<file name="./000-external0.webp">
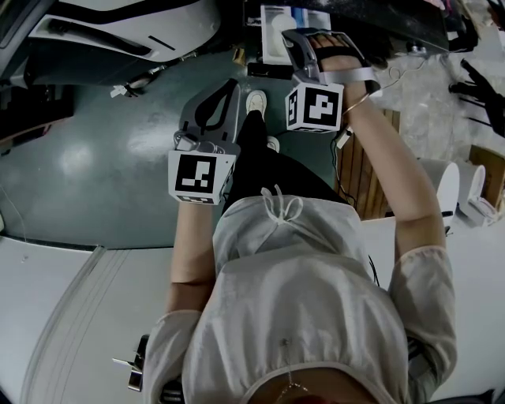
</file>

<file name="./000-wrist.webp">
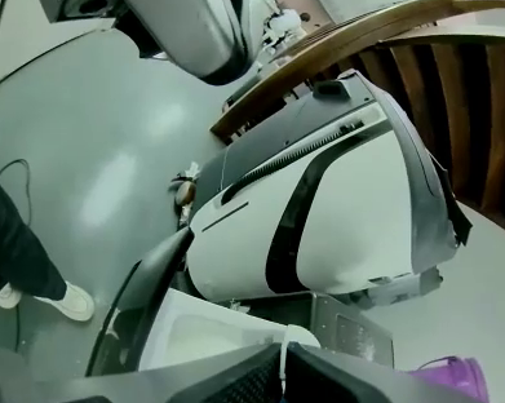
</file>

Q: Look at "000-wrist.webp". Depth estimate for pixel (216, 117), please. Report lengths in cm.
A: 161.3
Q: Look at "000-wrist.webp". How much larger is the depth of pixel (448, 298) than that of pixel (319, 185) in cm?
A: 37.3
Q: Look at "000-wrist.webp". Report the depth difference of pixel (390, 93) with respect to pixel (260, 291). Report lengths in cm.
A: 67.6
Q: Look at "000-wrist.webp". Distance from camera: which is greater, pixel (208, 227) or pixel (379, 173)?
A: pixel (208, 227)
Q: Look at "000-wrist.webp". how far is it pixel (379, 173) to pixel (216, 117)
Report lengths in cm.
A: 150.6
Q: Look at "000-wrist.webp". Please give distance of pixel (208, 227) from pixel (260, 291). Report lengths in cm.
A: 28.2
